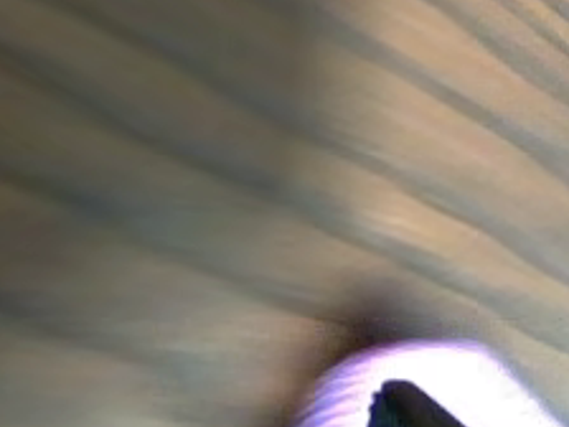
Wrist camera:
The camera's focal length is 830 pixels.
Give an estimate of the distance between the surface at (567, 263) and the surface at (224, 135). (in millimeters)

about 108 mm

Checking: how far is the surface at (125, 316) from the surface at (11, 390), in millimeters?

about 18 mm

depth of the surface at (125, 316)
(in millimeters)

about 110 mm

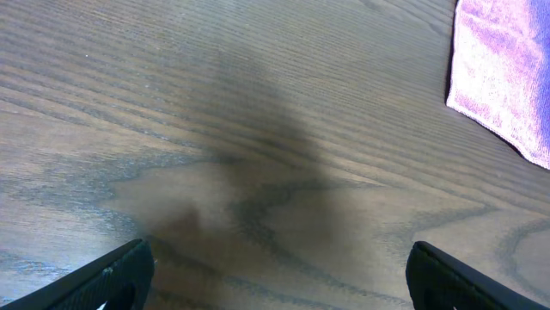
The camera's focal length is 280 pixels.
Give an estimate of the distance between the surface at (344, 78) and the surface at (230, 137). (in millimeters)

about 110 mm

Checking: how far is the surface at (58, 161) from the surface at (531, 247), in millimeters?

about 343 mm

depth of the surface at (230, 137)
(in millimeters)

about 181 mm

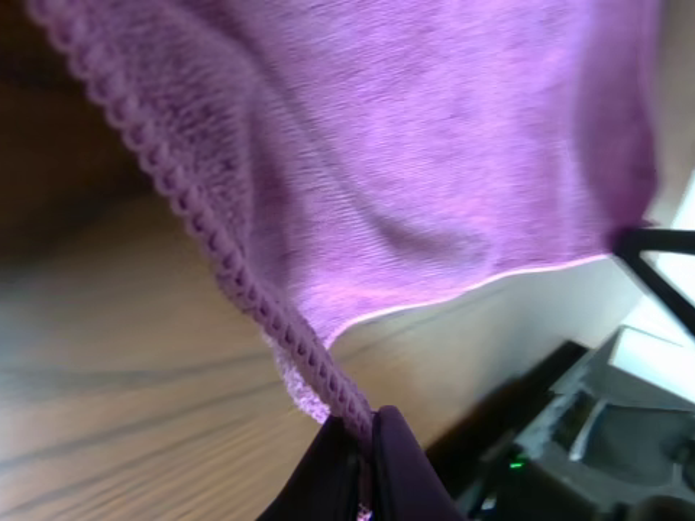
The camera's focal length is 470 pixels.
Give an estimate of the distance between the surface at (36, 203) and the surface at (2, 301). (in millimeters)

about 21 mm

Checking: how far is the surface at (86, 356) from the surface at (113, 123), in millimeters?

about 53 mm

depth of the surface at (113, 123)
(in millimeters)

about 97 mm

